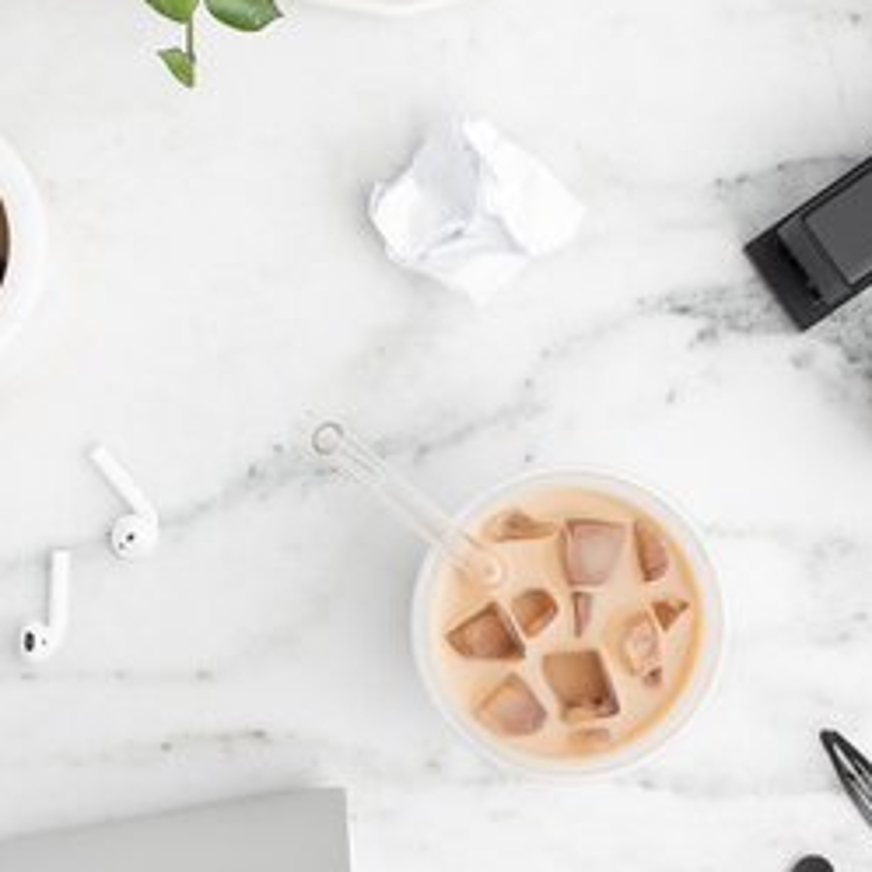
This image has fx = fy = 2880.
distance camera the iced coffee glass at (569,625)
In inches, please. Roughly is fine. 37
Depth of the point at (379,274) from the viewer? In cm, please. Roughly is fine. 99
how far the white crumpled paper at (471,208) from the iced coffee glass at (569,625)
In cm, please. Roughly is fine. 15
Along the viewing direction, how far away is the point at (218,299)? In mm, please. 988
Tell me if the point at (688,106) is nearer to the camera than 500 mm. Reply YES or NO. NO.
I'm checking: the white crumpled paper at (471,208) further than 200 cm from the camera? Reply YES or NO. NO.
